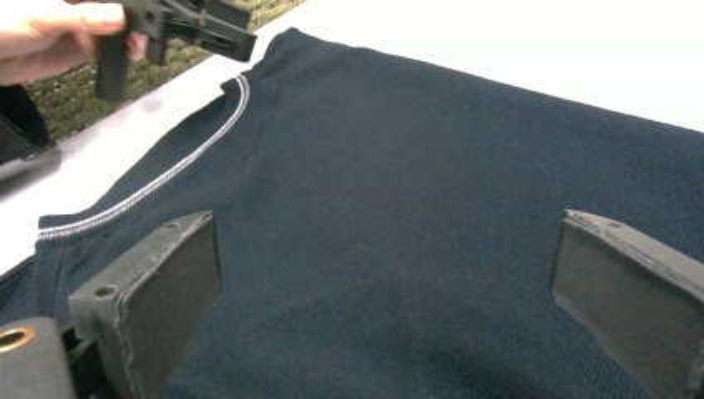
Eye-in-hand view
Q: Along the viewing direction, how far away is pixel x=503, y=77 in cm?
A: 27.3cm
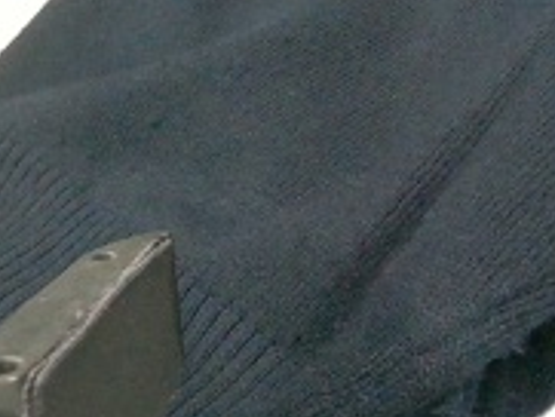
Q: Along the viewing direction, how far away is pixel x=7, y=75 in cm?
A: 23.5cm
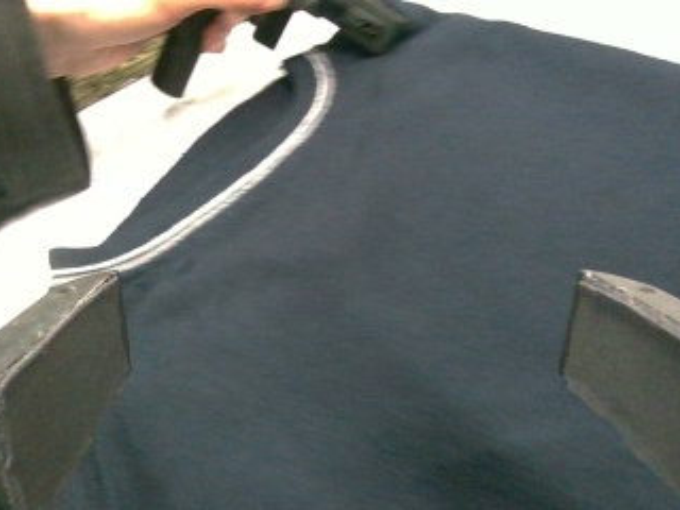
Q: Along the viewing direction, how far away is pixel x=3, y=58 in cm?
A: 19.3cm
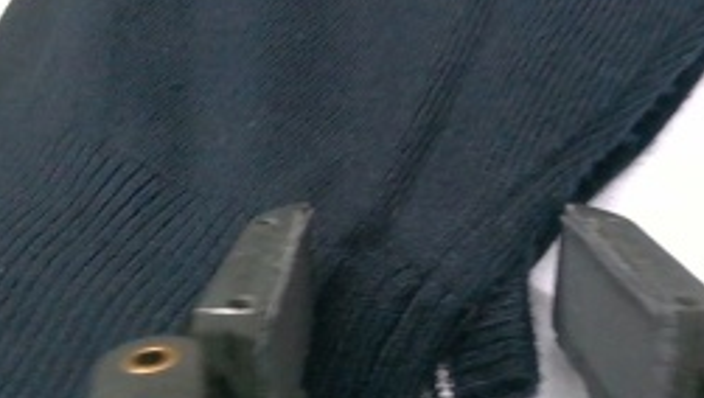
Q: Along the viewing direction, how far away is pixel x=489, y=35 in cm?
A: 14.7cm
